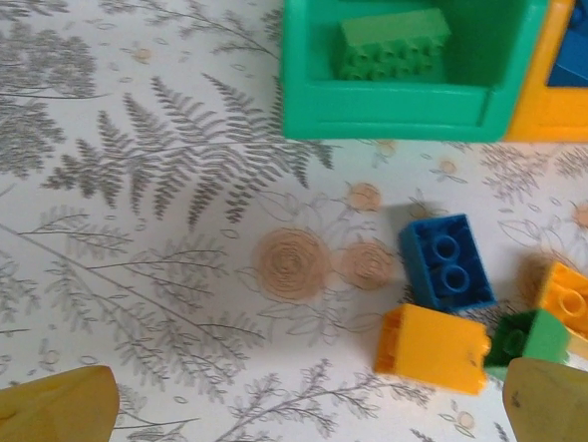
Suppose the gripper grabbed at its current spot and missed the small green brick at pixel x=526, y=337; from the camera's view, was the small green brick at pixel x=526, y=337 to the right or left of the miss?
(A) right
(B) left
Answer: A
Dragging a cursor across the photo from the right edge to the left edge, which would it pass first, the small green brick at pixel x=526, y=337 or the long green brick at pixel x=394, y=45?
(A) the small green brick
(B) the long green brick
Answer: A
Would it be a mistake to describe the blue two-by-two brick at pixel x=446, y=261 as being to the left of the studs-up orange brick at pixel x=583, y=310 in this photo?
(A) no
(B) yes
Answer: A
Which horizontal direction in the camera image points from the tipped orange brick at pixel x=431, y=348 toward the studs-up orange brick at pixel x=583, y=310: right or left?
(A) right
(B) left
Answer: A
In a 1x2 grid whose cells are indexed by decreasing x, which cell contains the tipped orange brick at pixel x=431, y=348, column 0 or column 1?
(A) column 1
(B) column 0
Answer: B
